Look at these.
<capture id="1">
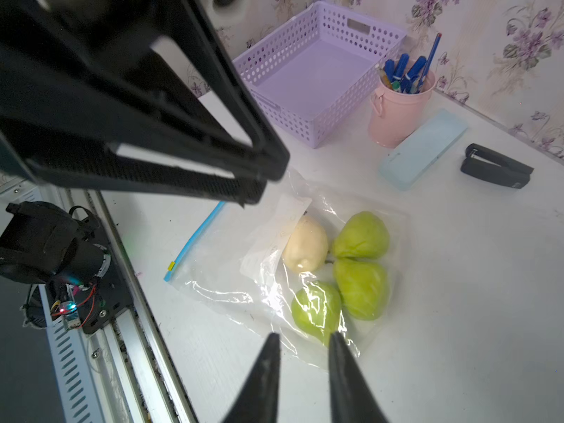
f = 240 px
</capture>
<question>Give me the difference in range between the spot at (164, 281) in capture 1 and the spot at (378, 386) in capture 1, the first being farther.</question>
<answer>10.7 cm more distance.</answer>
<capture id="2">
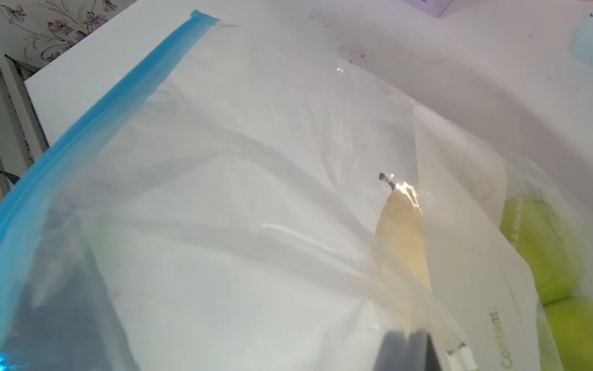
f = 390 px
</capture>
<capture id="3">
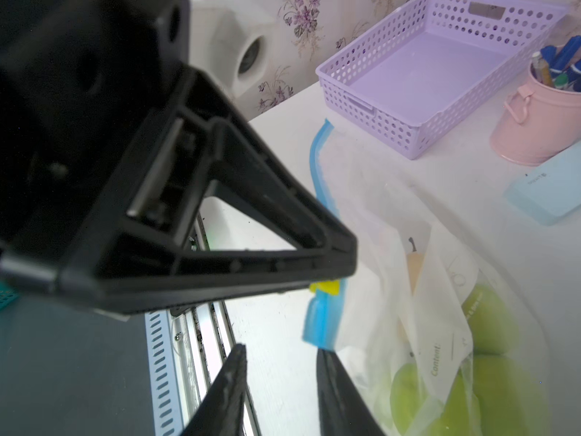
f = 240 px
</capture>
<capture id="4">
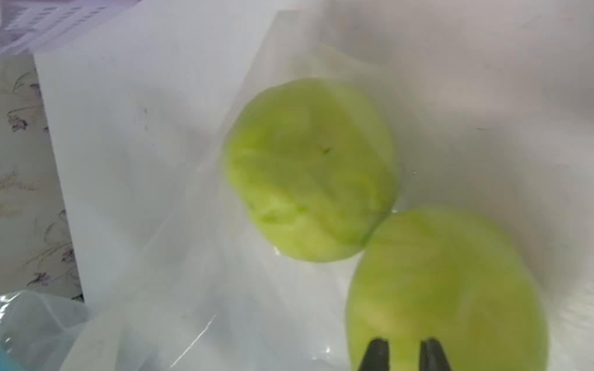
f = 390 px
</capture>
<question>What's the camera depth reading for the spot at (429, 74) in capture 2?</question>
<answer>It's roughly 35.1 cm from the lens.</answer>
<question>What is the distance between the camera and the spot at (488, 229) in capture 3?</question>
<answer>35.7 cm, roughly.</answer>
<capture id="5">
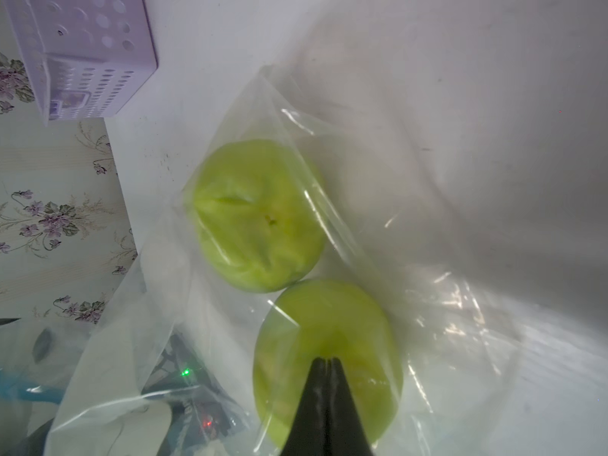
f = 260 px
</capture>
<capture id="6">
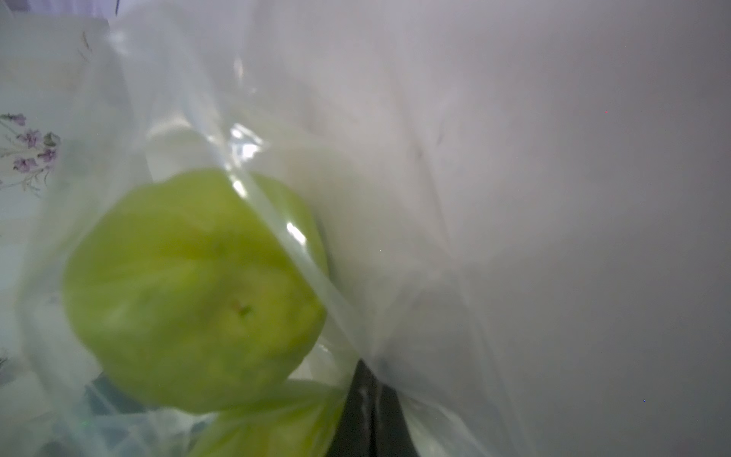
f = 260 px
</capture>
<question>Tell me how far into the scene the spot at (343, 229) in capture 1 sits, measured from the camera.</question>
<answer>The depth is 35.3 cm.</answer>
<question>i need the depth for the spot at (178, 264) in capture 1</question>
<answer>Maybe 41.3 cm.</answer>
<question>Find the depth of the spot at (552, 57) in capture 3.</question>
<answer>Roughly 33.5 cm from the viewpoint.</answer>
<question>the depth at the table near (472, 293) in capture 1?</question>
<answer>Its depth is about 32.6 cm.</answer>
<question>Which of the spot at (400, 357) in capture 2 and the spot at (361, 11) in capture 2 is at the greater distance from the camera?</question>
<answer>The spot at (361, 11) in capture 2 is the farther one.</answer>
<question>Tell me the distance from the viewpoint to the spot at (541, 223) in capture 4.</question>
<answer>Around 13.2 cm.</answer>
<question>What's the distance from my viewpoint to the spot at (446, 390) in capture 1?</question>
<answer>It's 28.2 cm away.</answer>
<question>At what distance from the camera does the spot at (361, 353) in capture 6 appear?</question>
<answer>Approximately 14.8 cm.</answer>
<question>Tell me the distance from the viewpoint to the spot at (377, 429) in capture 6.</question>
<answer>The depth is 6.7 cm.</answer>
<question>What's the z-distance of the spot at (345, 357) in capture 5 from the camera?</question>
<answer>Close to 9.4 cm.</answer>
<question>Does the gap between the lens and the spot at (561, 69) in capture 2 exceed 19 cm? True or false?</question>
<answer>True.</answer>
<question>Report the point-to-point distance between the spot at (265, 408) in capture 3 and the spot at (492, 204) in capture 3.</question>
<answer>About 40.9 cm apart.</answer>
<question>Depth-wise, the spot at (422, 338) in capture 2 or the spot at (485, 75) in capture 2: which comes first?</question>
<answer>It looks like the spot at (422, 338) in capture 2 is nearer.</answer>
